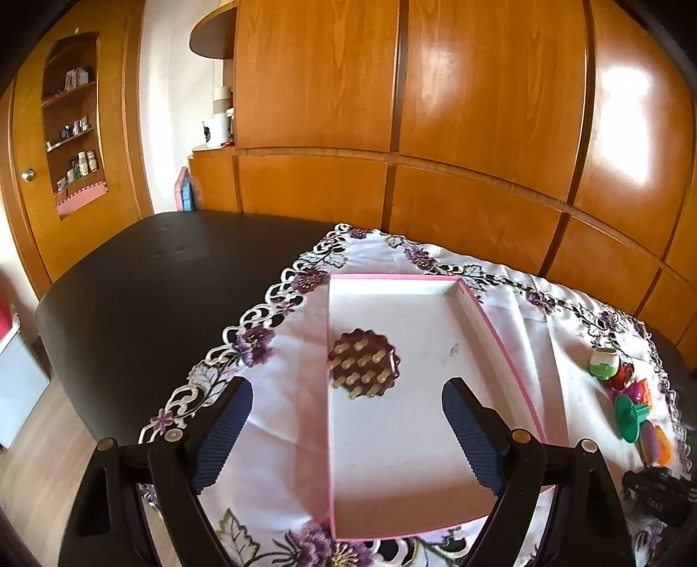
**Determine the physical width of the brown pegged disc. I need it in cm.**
6.3 centimeters.

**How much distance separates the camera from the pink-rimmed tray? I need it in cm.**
26.2 centimeters.

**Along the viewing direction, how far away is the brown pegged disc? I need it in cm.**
22.2 centimeters.

